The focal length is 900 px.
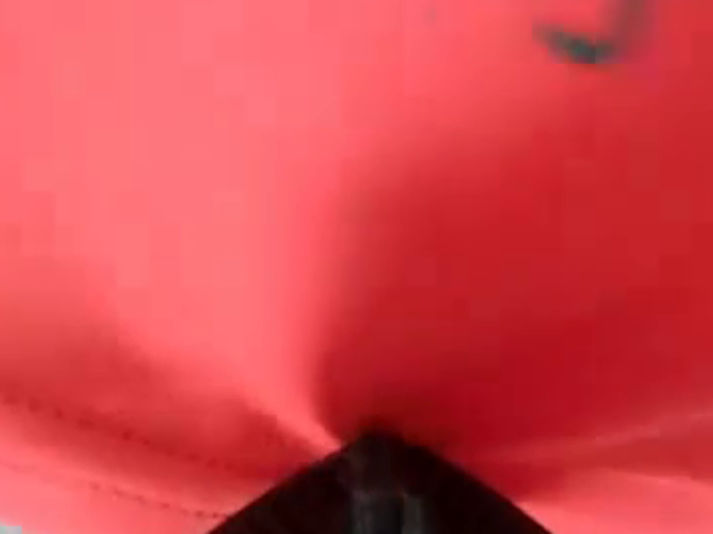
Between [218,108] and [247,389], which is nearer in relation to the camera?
[218,108]

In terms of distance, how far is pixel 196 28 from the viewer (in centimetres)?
9.1

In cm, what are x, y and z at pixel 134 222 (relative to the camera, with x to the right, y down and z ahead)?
(-2.6, -0.5, 10.9)

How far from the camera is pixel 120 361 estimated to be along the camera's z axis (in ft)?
0.419

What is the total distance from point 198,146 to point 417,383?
0.139 feet

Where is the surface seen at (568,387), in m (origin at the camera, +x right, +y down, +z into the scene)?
(0.028, 0.016, 0.116)

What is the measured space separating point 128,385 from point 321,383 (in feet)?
0.091

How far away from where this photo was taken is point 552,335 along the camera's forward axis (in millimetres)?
111

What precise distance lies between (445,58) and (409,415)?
0.053 m

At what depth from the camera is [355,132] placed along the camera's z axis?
0.096 m

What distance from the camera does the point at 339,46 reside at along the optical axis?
0.296ft

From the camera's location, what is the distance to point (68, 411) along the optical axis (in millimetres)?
133

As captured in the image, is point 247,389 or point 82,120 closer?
point 82,120

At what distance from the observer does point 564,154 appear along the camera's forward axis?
0.094 metres

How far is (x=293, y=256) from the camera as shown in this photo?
0.356ft

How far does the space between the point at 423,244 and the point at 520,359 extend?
0.073 feet

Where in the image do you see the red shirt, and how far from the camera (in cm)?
(399, 140), 9.6 cm
